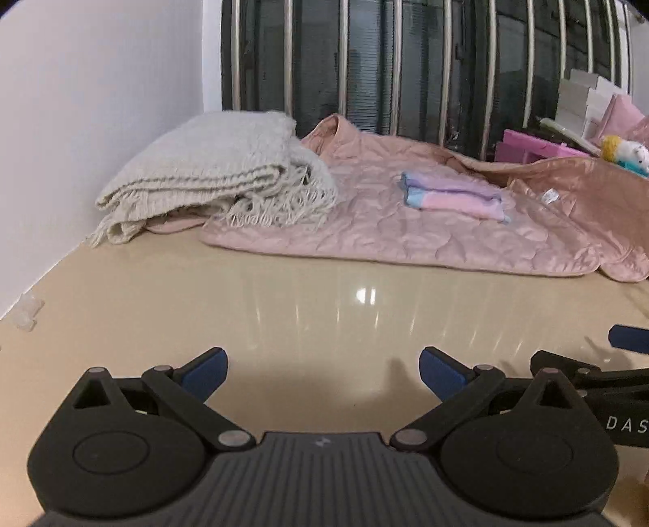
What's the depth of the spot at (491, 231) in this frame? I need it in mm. Around 346mm.
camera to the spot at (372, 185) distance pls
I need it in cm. The camera is 49.0cm from the spot at (372, 185).
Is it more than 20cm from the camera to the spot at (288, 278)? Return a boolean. true
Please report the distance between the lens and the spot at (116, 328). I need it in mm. 206mm, roughly.
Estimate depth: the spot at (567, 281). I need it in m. The camera is 0.264m from the spot at (567, 281).
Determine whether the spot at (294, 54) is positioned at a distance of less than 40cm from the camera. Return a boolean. false
